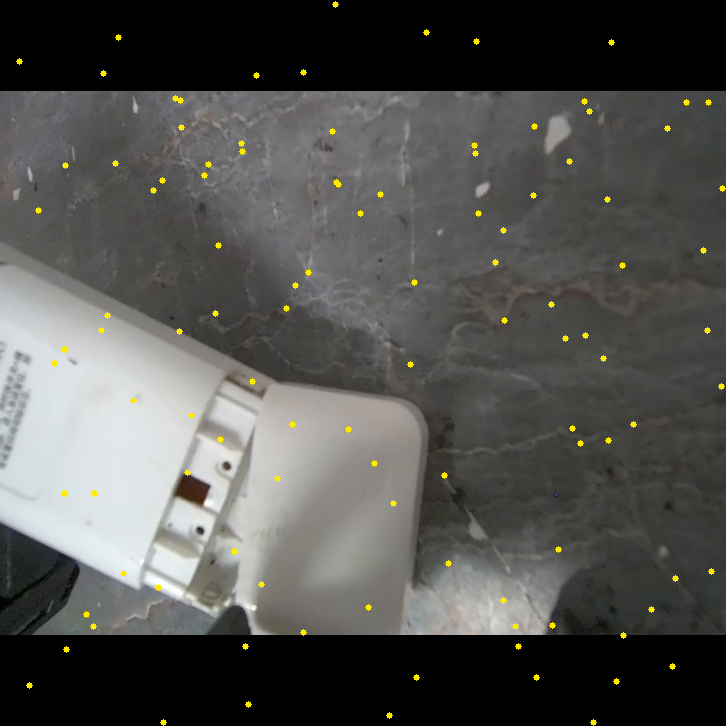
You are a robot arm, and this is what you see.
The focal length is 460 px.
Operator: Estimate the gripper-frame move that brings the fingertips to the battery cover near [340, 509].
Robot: 12 millimeters to the left; 19 millimeters up; 12 millimeters forward
